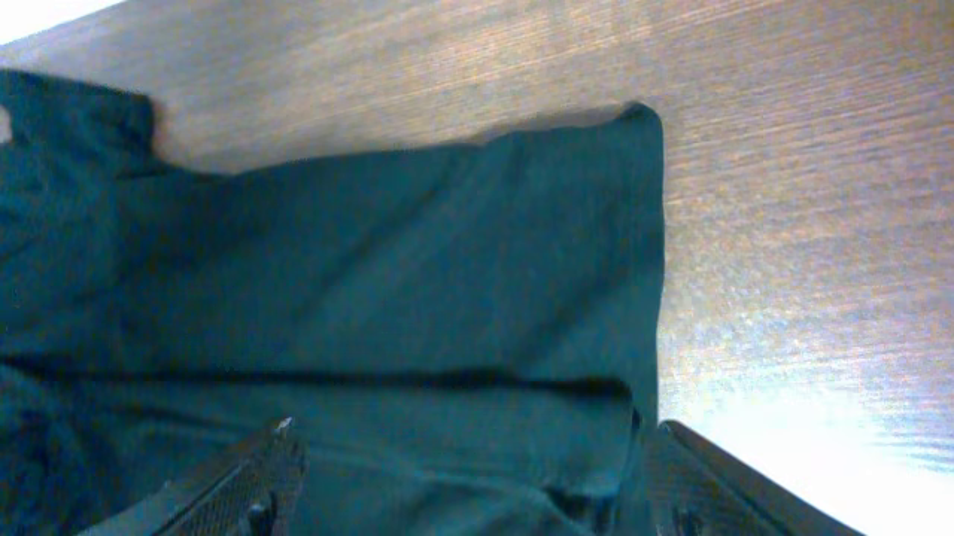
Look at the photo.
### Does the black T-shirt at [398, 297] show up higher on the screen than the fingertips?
Yes.

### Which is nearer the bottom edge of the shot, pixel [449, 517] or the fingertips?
Pixel [449, 517] is closer to the bottom edge than the fingertips.

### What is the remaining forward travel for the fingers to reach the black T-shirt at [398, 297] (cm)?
Around 20.5 cm to go.

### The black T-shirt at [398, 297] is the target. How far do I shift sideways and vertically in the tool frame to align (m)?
Go 0.049 m to the left and 0.077 m down.

